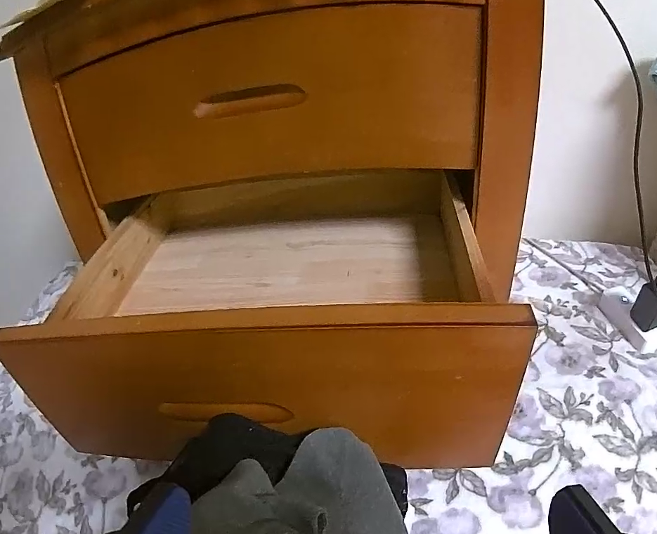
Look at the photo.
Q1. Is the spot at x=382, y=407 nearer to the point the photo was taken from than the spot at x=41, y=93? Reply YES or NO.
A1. YES.

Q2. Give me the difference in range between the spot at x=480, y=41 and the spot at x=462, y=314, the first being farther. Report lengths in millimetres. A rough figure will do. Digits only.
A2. 85

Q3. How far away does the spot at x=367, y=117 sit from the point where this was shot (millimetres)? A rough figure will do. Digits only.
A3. 351

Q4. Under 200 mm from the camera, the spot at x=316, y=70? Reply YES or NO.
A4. NO.

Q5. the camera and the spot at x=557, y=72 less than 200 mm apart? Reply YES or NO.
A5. NO.

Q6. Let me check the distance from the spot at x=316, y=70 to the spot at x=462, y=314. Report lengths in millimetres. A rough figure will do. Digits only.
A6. 236

